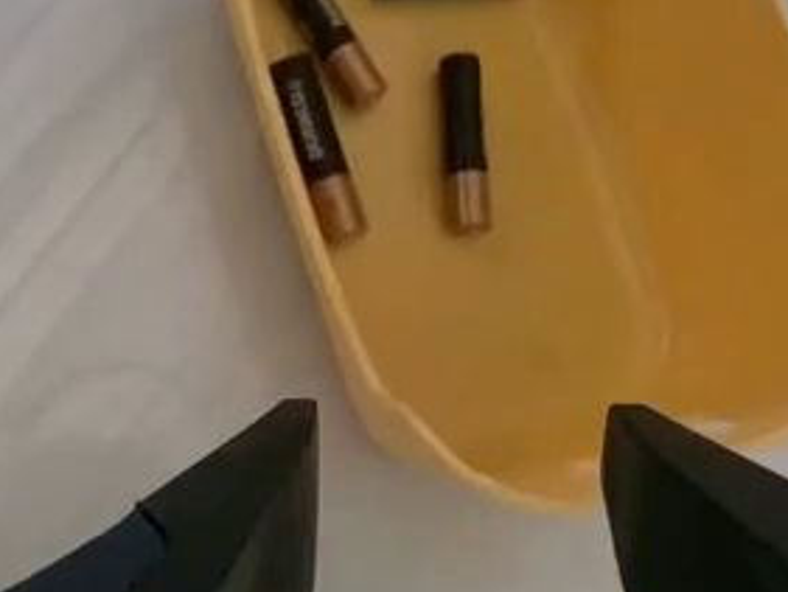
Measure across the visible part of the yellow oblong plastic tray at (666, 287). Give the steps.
Actual size ≈ 10.9 cm
Edges: (280, 184), (783, 8)
Size in pixels = √((783 - 280)² + (184 - 8)²) = 533 px
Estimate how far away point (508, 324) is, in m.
0.213
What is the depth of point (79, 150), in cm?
19.7
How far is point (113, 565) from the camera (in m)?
0.066
